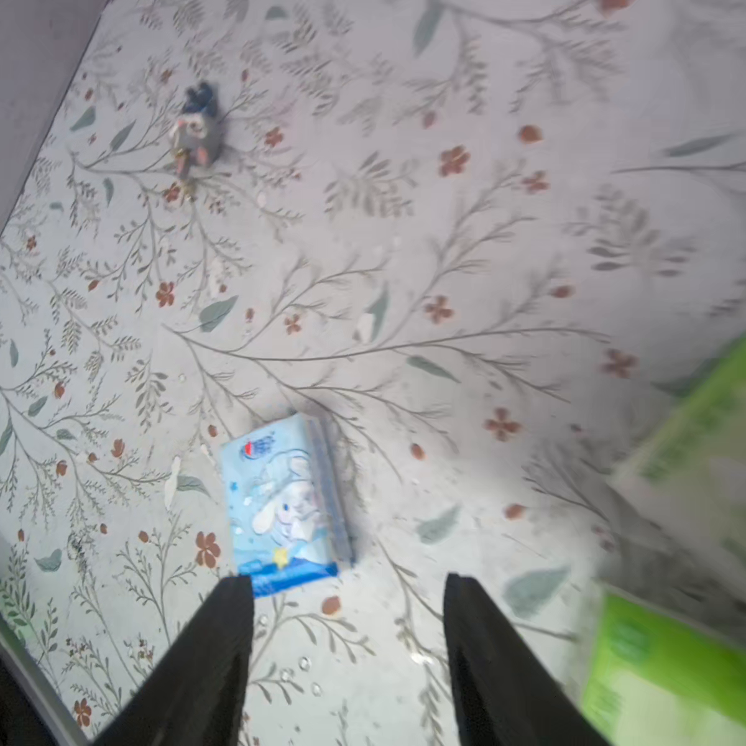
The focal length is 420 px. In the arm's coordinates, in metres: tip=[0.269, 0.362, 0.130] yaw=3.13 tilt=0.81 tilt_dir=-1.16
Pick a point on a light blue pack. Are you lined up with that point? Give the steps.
Light blue pack: at (291, 547)
Spot straight below the gripper: (444, 542)
Offset right in the picture ≈ -0.066 m
Offset up in the picture ≈ -0.003 m
Picture right, in the arm's axes = (cos(yaw), sin(yaw)) = (cos(3.13), sin(3.13)) = (-1.000, 0.012)
Picture up, in the arm's axes = (-sin(yaw), cos(yaw)) = (-0.012, -1.000)
Move = offset right * picture right + offset up * picture up = -0.066 * (-1.000, 0.012) + (-0.003) * (-0.012, -1.000) = (0.066, 0.002) m
New position = tip + move = (0.269, 0.362) + (0.066, 0.002) = (0.335, 0.364) m
Length of the move = sqrt(0.066^2 + 0.002^2) = 0.066 m
Lined up (within 0.02 m)? 0.066 >= 0.02, so no
